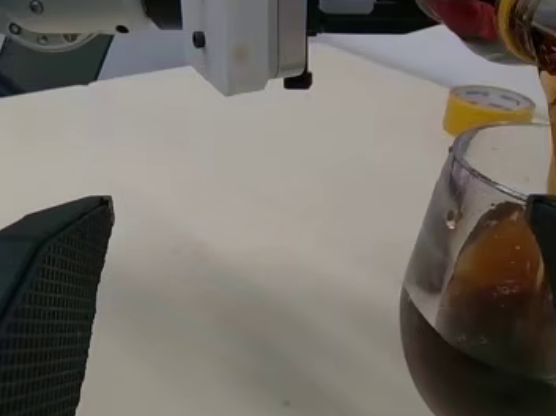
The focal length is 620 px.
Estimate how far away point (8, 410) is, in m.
0.064
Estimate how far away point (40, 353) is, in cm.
7.2
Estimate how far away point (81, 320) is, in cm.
8.6
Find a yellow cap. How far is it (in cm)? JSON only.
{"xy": [473, 104], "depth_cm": 59.4}
